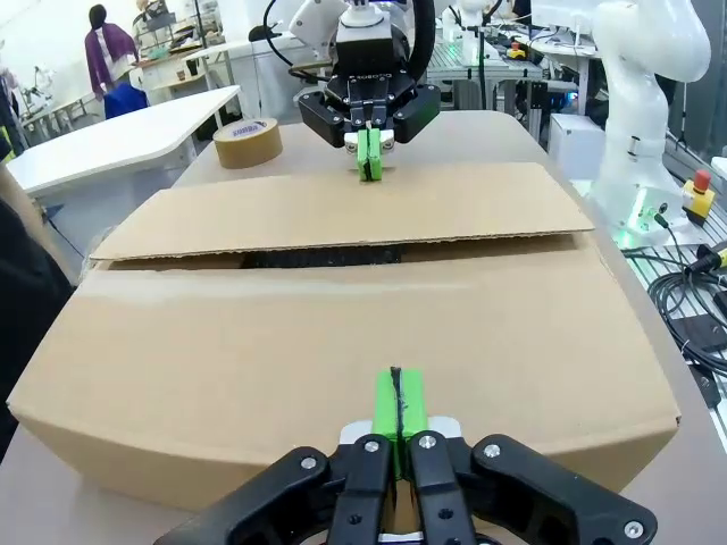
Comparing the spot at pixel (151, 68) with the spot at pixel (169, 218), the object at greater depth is the spot at pixel (151, 68).
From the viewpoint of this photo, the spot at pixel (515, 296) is 7.5 in away.
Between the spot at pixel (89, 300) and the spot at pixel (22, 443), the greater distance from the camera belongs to the spot at pixel (22, 443).
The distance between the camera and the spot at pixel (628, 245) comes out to 23.8 in.
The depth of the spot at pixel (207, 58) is 114.8 in.
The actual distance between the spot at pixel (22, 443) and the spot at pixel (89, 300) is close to 7.8 in.
